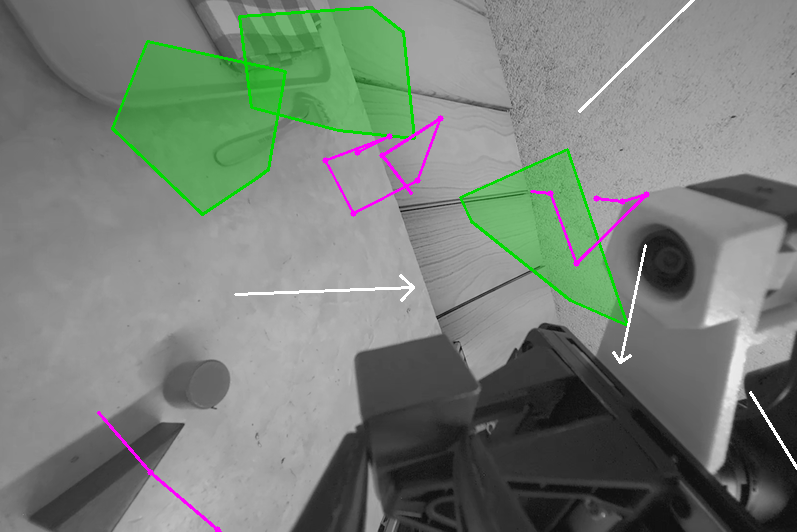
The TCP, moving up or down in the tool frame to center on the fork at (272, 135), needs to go 4 cm up.
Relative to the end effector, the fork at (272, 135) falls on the left.
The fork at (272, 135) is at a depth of 34 cm.
